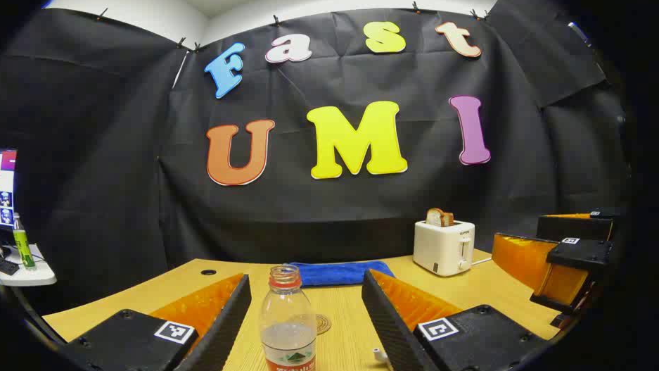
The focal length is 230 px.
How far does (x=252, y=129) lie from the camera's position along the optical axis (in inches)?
31.33

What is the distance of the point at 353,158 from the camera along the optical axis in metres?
0.73

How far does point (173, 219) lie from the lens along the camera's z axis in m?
0.76

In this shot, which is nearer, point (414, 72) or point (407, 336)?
point (407, 336)

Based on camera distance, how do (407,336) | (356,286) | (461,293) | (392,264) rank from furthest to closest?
(392,264) → (356,286) → (461,293) → (407,336)

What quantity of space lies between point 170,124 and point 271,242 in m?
0.76

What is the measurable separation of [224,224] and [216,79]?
767mm

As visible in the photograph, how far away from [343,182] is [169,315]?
672mm

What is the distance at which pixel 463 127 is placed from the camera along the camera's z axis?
2.365 feet

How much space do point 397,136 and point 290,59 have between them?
0.60 meters

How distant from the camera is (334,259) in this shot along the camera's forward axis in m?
0.71

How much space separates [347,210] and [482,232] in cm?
56.5

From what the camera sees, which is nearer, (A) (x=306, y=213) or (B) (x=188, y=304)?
(B) (x=188, y=304)

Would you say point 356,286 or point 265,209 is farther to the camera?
point 265,209

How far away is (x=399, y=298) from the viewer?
106 mm

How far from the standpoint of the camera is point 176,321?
0.07m

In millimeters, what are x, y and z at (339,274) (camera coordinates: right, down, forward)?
(31, 274, 566)

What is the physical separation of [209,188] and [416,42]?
3.752 ft

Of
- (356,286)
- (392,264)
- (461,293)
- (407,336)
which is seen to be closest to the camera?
(407,336)

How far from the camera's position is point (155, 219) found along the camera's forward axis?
71.2cm

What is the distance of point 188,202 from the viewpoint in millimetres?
759

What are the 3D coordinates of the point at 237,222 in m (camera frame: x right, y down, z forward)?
(-0.321, 0.150, 0.731)

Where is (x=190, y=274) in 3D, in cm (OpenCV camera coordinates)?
(-42.2, 32.0, 54.9)
